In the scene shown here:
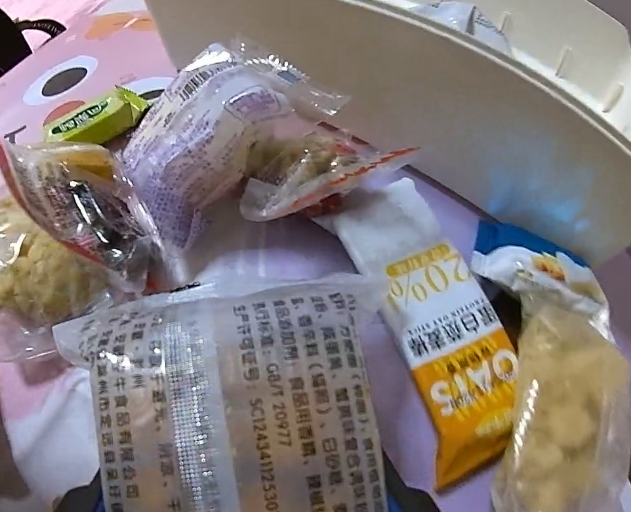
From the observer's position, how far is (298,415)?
0.083 metres

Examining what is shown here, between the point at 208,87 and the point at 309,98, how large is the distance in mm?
39

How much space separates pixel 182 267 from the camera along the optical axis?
0.557ft

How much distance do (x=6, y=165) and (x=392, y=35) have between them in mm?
155

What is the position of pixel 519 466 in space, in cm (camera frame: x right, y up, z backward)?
(6.9, -6.1, -10.3)

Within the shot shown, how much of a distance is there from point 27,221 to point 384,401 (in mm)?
171

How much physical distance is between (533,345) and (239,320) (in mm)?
102

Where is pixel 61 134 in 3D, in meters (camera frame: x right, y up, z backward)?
(-0.141, 0.080, -0.193)

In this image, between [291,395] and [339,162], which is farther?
[339,162]

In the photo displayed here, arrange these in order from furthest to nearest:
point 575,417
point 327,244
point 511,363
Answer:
1. point 327,244
2. point 511,363
3. point 575,417

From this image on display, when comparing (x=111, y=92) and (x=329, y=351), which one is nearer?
(x=329, y=351)

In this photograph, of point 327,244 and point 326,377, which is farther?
point 327,244

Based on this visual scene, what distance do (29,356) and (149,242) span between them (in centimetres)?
7.6

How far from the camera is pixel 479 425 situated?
12.2 cm

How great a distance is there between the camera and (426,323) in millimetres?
142

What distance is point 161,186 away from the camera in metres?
0.148

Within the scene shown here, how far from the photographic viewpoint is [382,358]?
153 mm

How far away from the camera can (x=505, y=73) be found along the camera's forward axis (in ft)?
0.419

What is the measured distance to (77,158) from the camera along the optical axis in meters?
0.164

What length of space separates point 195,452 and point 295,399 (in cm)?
2.5

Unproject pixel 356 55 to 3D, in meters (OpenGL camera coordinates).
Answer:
(0.021, 0.092, -0.166)

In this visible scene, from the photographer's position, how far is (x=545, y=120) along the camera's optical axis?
0.427 ft

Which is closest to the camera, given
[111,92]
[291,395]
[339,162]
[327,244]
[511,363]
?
[291,395]
